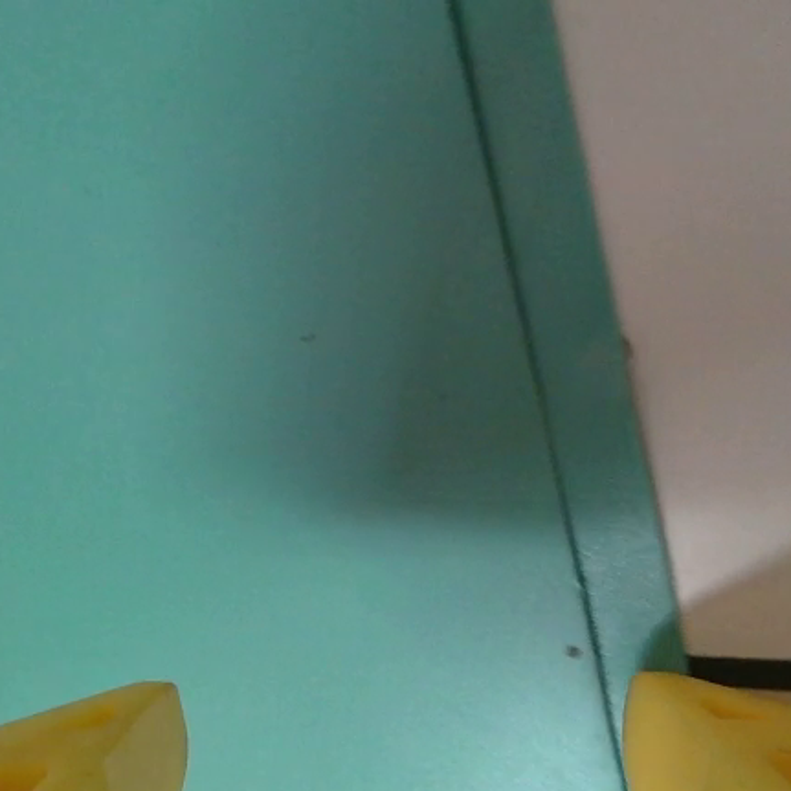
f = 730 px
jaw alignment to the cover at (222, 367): Left by 30 millimetres / up by 29 millimetres.
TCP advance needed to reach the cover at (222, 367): 51 millimetres.
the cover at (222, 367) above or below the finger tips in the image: Above.
